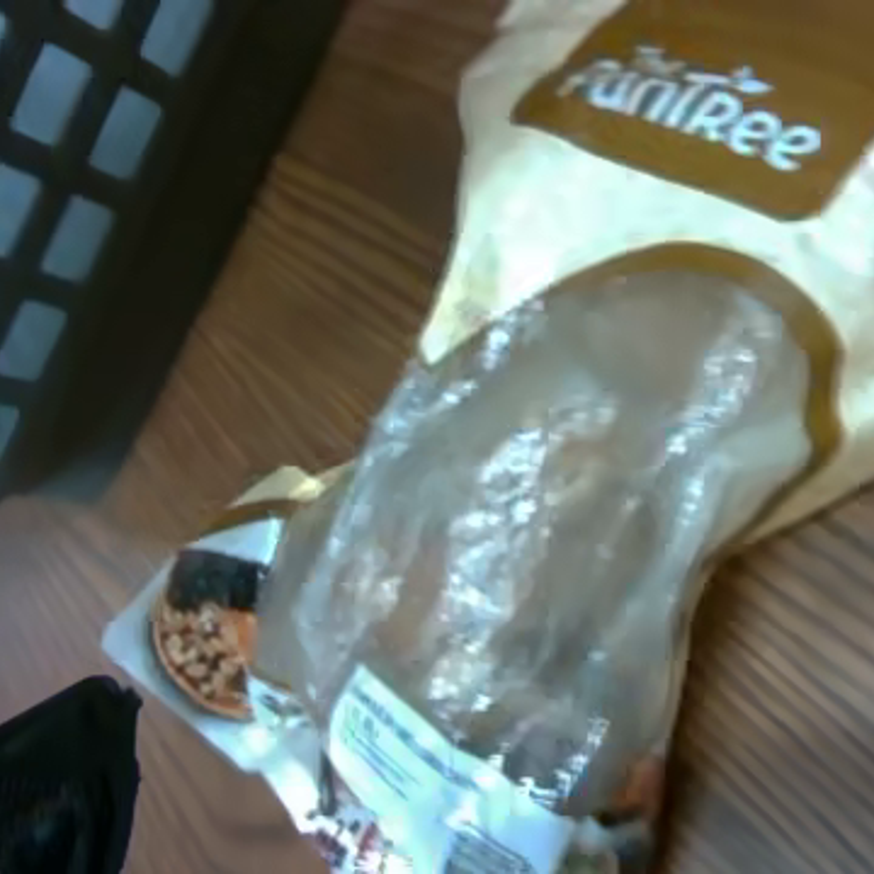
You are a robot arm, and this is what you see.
Side of the packet with respect to the end effector: left or right? Reply in plain English.

Right, as far as I can tell.

Compute the distance along the gripper's forward axis from the finger tips to the packet. Reply in plain English.

Approximately 0.058 meters.

The packet: does the gripper go up or down in its camera picture to point straight at it? Reply in plain English.

Head up to aim at the packet.

